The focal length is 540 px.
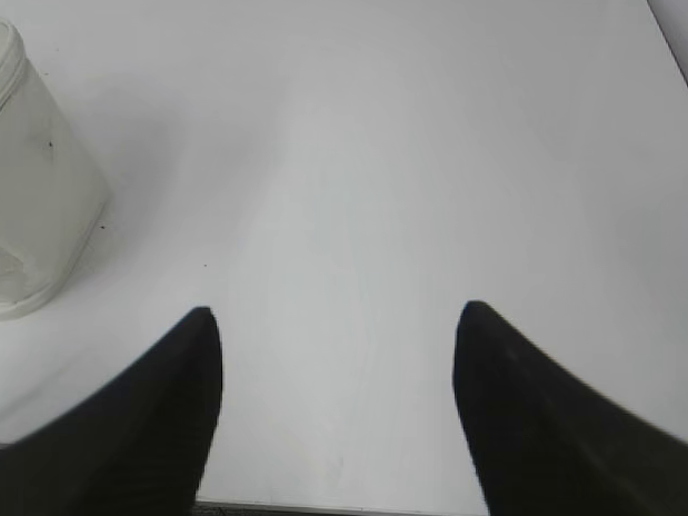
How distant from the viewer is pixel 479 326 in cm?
10.6

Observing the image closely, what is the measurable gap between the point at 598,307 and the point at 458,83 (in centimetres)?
23.6

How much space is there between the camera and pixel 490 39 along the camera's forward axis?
52.0 centimetres

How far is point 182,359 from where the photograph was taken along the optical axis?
3.73 inches

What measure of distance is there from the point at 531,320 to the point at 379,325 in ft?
0.328

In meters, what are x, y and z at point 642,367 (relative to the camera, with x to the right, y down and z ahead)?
(0.184, 0.067, 0.342)

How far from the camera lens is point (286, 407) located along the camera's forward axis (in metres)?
0.338

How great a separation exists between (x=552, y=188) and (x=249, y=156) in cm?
24.4

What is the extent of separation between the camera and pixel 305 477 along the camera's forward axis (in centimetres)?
31.7

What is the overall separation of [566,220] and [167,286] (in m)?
0.293

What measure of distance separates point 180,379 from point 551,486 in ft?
0.194

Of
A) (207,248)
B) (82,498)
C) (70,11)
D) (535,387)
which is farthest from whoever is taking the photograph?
(70,11)

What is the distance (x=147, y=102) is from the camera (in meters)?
0.492

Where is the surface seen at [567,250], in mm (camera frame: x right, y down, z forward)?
(159, -5, 390)

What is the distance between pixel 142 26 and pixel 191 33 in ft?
0.181

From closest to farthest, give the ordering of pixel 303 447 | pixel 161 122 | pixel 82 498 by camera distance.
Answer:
pixel 82 498, pixel 303 447, pixel 161 122

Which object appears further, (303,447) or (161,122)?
(161,122)

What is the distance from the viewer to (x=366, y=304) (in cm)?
37.3

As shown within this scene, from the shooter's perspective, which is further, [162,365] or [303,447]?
[303,447]

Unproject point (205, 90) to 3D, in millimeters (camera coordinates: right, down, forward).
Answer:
(-128, -154, 498)

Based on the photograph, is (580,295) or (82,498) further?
(580,295)

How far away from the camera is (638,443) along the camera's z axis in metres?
0.071

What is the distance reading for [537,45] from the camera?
1.681ft
